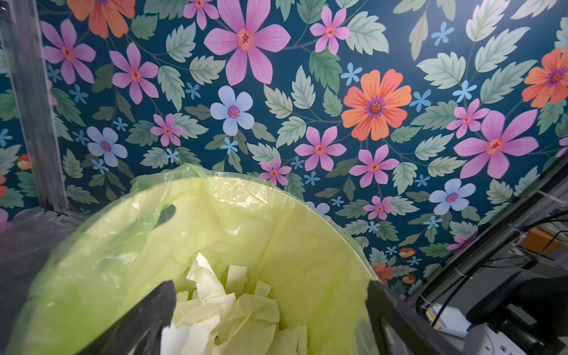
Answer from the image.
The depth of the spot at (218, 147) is 42 cm.
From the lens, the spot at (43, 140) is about 41 cm away.
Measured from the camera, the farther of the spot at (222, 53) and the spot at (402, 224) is the spot at (402, 224).
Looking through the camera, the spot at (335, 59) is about 33 cm away.
